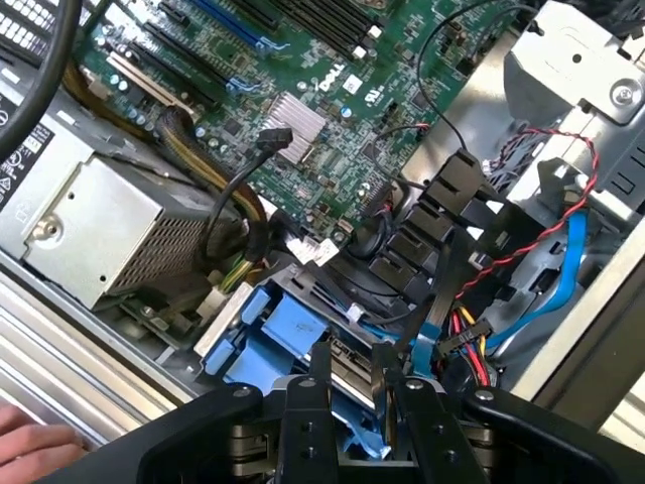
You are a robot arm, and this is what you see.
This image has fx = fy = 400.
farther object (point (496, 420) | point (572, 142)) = point (572, 142)
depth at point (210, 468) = 9.2 centimetres
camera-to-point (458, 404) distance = 10.6 centimetres
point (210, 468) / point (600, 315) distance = 17.9 centimetres
